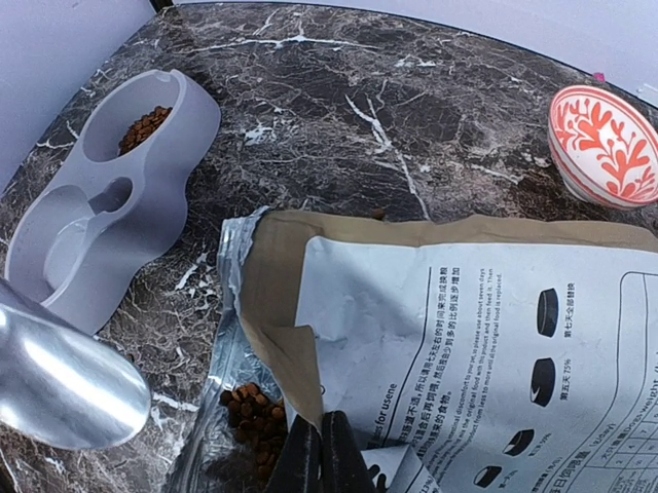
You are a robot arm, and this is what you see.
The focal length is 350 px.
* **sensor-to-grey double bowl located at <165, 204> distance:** 27 centimetres
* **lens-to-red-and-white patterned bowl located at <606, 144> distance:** 23 centimetres
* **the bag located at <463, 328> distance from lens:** 12 centimetres
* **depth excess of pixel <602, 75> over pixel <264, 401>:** 9 centimetres
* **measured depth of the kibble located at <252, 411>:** 20 centimetres
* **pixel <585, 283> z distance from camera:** 10 centimetres
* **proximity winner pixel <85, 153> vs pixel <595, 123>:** pixel <595, 123>
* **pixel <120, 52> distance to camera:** 47 centimetres
